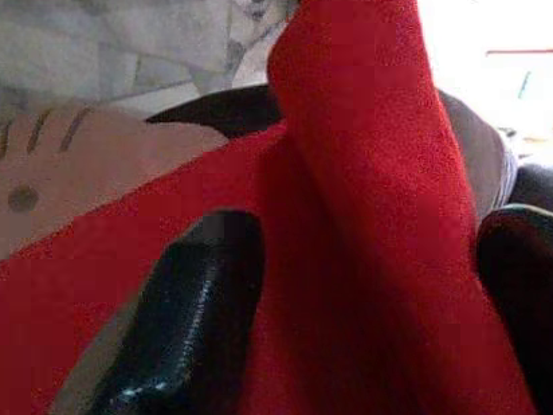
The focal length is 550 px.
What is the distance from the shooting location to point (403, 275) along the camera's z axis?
0.09 meters

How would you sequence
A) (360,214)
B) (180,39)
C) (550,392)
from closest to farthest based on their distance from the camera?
(550,392) < (360,214) < (180,39)

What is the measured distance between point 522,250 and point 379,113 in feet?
0.11

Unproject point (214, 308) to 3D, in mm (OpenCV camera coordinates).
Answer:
(-8, 13, 70)

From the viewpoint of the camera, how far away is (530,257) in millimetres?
76

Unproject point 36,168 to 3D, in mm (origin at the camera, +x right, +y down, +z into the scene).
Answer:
(-297, -49, 709)

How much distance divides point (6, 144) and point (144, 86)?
0.29 meters

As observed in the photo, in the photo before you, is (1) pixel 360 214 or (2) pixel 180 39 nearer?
(1) pixel 360 214

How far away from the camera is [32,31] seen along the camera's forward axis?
821mm

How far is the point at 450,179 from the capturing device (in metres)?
0.09

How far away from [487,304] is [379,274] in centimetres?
1.8

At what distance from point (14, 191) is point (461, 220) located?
71.2cm

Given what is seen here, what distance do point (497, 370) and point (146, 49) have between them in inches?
38.15

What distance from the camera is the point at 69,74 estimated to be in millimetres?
870

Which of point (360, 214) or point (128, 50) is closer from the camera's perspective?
point (360, 214)

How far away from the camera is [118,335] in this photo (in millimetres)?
65

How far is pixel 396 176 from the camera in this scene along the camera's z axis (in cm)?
9.2

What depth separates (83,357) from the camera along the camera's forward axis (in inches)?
2.55

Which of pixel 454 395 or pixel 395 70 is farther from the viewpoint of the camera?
pixel 395 70

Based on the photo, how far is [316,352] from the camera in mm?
99

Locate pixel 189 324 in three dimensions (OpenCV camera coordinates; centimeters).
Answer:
(-1.0, 1.4, 6.5)

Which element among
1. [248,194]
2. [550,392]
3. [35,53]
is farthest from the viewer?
[35,53]
